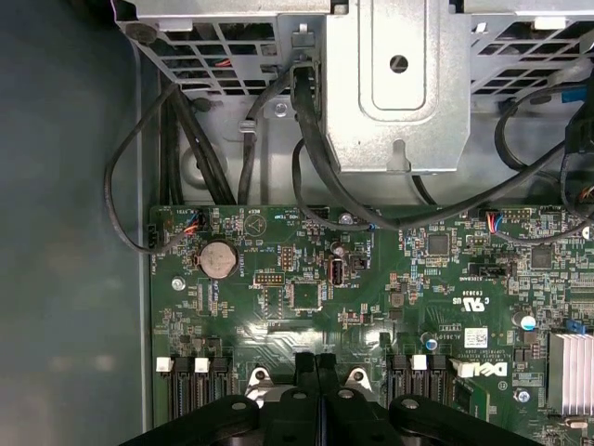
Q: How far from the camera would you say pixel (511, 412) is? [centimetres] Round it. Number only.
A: 21
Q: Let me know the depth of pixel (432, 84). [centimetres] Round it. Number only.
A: 12
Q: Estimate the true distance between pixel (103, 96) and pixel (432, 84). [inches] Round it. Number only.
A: 5
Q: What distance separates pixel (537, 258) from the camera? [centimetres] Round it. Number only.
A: 20
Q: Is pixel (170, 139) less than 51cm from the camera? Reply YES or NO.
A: YES
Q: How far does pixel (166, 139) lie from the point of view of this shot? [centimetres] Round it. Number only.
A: 22
